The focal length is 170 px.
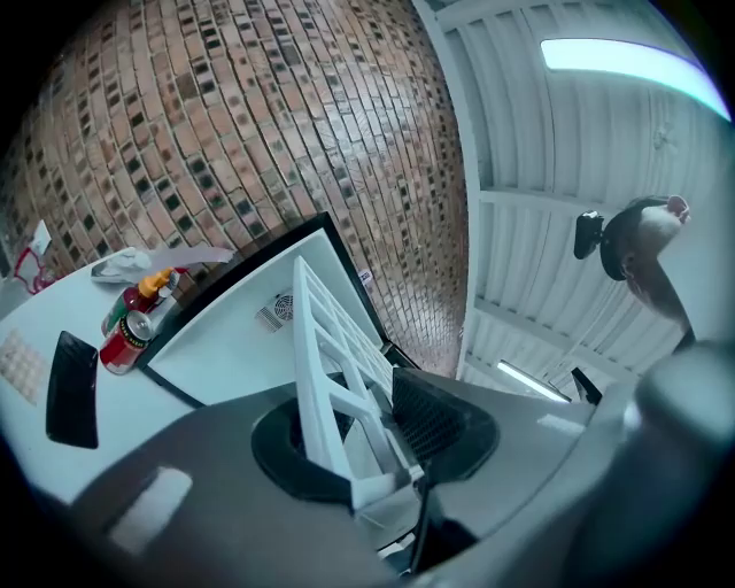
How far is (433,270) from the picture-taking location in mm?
1191

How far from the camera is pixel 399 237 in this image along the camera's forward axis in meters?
0.882

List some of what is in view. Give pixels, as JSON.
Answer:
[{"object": "black phone", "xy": [71, 389]}, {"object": "red can", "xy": [125, 340]}]

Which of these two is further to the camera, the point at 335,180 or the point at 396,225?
the point at 396,225

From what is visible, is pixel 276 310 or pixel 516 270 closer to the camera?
pixel 276 310

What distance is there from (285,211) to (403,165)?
59.8cm

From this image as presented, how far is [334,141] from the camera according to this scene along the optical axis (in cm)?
51.8

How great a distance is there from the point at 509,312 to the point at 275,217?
8.734ft

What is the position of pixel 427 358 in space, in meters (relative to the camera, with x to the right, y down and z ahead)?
(0.646, 0.773, 1.801)

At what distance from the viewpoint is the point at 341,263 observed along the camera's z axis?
34.2cm

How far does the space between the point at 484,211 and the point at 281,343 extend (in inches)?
79.29

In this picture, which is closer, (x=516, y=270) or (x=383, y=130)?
(x=383, y=130)

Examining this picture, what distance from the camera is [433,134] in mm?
750

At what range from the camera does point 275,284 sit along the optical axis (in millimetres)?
460

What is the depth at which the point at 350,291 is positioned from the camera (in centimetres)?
38.5

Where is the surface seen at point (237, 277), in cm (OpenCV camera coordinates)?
(-20.9, -1.9, 23.5)

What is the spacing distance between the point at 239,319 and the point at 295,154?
557mm

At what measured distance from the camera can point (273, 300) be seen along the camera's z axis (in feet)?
1.540
